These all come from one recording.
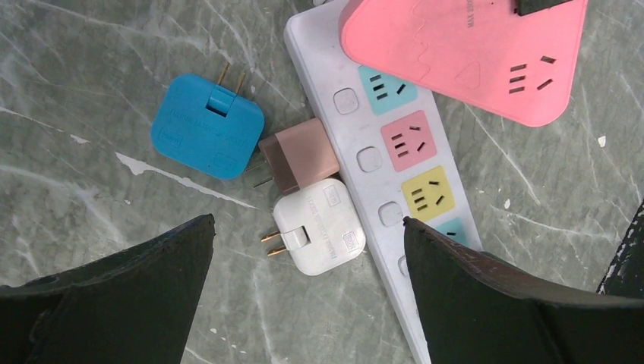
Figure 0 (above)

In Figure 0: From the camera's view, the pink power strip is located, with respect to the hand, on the right.
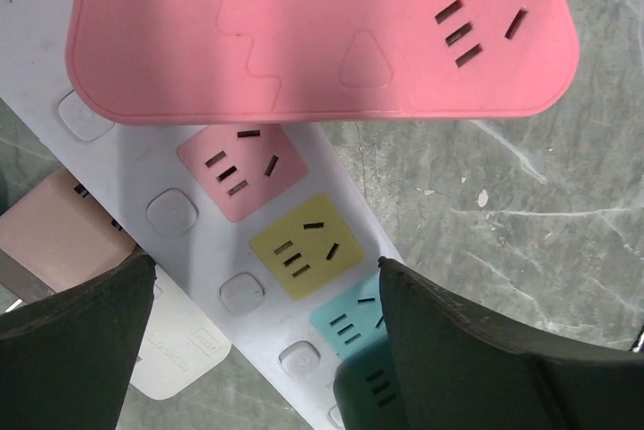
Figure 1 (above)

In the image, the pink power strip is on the left.
